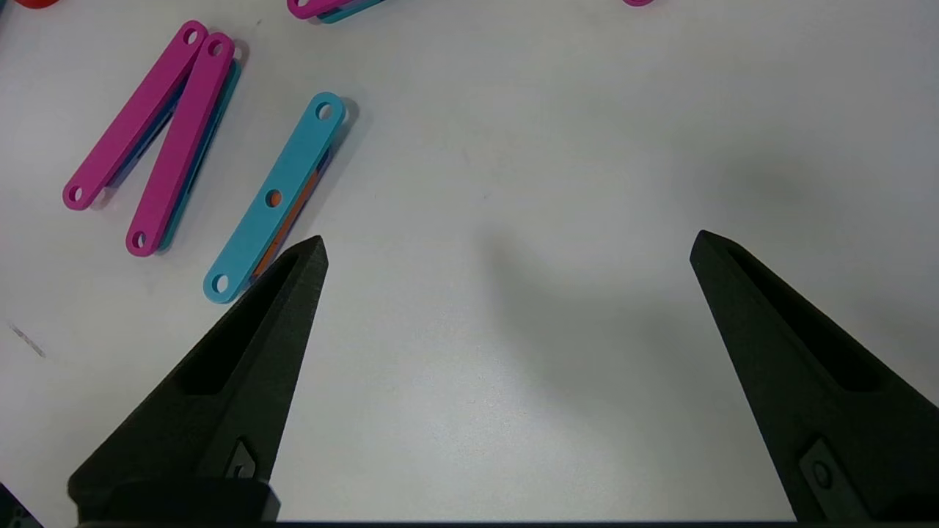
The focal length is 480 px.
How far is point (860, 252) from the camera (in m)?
0.18
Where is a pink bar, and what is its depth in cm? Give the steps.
Location: (216, 52)
Edges: (136, 255), (224, 35)
Size in the image = √((224 − 136)² + (255 − 35)²) = 237 px
Real size ≈ 12.8 cm
Distance from the camera = focal length × real size / size in the image = 480 × 12.8 / 237 = 25.9 cm
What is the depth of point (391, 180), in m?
0.23
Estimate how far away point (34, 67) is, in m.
0.31
